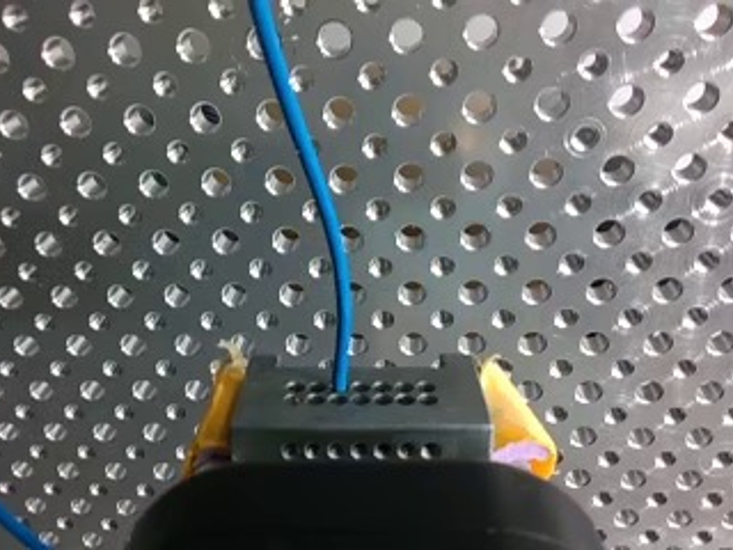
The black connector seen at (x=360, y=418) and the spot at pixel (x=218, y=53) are 13 cm apart.
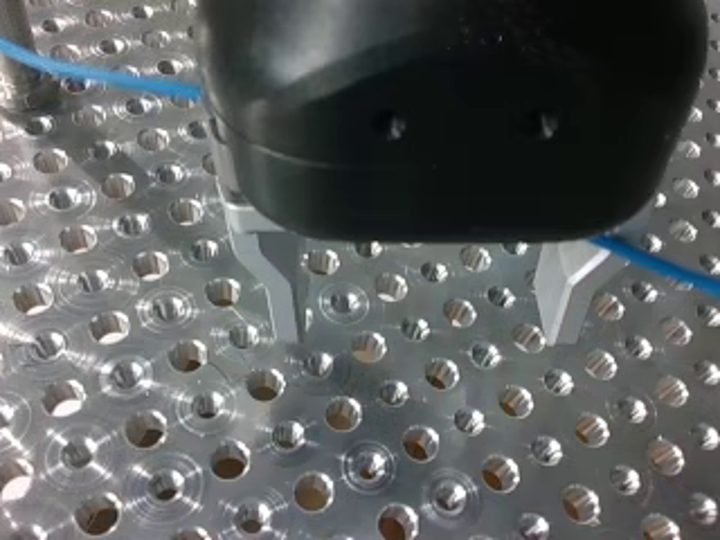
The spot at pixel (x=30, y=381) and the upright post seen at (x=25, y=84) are 9 cm apart.
